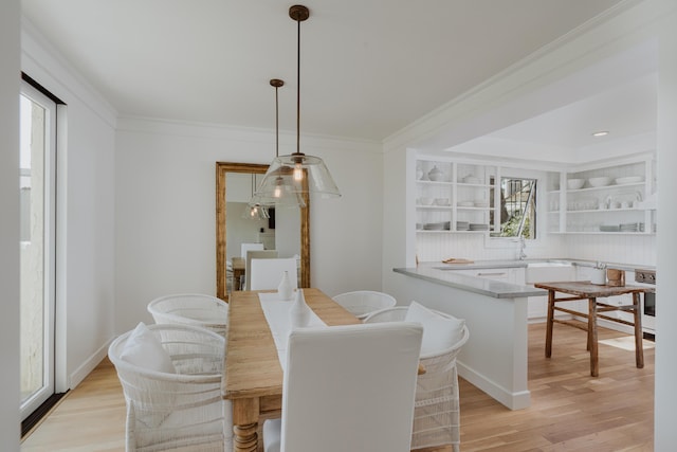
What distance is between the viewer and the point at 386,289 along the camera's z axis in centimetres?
449

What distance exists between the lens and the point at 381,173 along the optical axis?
4.61 meters

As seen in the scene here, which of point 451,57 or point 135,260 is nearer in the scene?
point 451,57

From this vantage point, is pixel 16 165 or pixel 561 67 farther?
pixel 561 67

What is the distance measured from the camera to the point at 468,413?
8.18ft

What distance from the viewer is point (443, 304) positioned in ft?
11.1

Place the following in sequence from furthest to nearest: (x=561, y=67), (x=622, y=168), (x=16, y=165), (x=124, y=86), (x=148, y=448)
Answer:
(x=622, y=168)
(x=124, y=86)
(x=561, y=67)
(x=148, y=448)
(x=16, y=165)

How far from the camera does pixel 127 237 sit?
3.67 m

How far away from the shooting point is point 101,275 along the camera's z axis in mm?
3303

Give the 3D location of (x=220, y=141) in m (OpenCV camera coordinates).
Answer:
(-1.35, -0.97, 3.97)

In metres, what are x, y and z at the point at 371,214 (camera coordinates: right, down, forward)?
(0.44, -0.15, 4.55)

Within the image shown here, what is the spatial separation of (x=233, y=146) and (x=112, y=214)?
56.5 inches

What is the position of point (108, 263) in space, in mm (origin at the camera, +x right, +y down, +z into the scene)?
(-2302, 370, 3480)

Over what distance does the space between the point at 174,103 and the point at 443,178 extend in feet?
11.6

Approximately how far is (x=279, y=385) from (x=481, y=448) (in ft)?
4.98

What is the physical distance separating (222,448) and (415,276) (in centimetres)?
254

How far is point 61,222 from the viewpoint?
2691mm

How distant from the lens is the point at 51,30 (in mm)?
2086

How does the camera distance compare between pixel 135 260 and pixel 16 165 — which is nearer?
pixel 16 165

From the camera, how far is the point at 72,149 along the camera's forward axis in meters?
2.77

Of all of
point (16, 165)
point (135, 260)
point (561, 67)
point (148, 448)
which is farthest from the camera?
point (135, 260)

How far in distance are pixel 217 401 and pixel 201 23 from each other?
6.54 ft

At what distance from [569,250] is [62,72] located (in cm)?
678
